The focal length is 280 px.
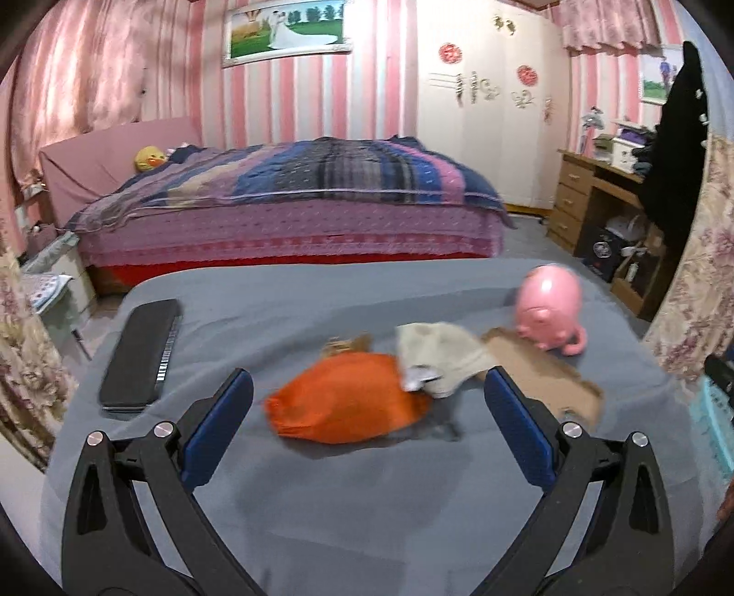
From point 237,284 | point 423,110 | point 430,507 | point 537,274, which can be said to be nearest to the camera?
point 430,507

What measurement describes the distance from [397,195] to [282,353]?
80.6cm

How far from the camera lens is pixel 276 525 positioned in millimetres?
126

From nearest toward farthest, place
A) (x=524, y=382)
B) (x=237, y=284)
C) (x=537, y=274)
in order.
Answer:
(x=524, y=382) → (x=537, y=274) → (x=237, y=284)

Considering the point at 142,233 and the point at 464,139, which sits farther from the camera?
the point at 464,139

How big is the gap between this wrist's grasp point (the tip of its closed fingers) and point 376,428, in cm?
8.0

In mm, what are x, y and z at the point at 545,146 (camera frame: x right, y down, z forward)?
(1670, -1355, 2010)

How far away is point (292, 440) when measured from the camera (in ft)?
0.60

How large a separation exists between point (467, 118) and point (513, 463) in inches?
96.82

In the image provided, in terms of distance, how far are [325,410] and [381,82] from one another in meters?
2.95

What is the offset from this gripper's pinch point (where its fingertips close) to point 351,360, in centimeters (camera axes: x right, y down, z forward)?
(-1.1, 1.5, 7.0)

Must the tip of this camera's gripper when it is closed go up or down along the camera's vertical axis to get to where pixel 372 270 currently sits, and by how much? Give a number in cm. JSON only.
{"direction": "up", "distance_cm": 6.3}

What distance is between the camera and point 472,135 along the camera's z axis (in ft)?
6.57

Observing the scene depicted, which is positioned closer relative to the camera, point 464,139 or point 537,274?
point 537,274

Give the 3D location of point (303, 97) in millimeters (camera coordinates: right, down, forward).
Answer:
(-615, -1901, 2254)

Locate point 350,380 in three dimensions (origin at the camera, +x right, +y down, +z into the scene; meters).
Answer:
(-0.012, 0.062, 0.191)

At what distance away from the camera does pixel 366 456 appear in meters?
0.17

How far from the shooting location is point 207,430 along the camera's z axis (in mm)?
68

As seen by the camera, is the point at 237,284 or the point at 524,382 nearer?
the point at 524,382

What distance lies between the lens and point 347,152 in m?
1.23

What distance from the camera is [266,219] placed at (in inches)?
37.36

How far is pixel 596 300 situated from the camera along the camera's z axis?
0.32 metres

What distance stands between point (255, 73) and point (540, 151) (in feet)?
9.38

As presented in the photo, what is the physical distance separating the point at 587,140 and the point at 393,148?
176.5 centimetres

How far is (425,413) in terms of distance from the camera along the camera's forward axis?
0.20 m

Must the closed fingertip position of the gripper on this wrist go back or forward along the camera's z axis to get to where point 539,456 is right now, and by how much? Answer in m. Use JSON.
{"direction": "back", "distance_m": 0.072}

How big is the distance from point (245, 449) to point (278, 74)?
3.05m
